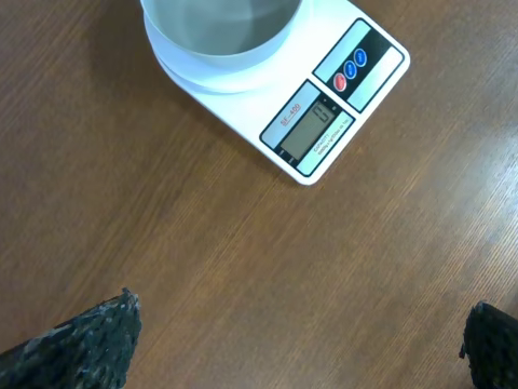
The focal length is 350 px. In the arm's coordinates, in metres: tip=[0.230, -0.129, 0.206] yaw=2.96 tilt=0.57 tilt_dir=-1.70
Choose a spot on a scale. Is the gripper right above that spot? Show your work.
Scale: pixel (324, 103)
Where the gripper would land: (314, 262)
Error right in the image: about 0.006 m
Error up in the image: about 0.137 m
Image right, in the arm's axes = (cos(yaw), sin(yaw)) = (cos(2.96), sin(2.96)) = (-0.984, 0.181)
Image up, in the arm's axes = (-sin(yaw), cos(yaw)) = (-0.181, -0.984)
Move = error right * image right + error up * image up = 0.006 * (-0.984, 0.181) + 0.137 * (-0.181, -0.984) = (-0.031, -0.134) m
Target = tip + move = (0.230, -0.129) + (-0.031, -0.134) = (0.199, -0.263) m
Distance to move = sqrt((-0.031)^2 + (-0.134)^2) = 0.138 m
Lined up (within 0.02 m)? 0.138 >= 0.02, so no
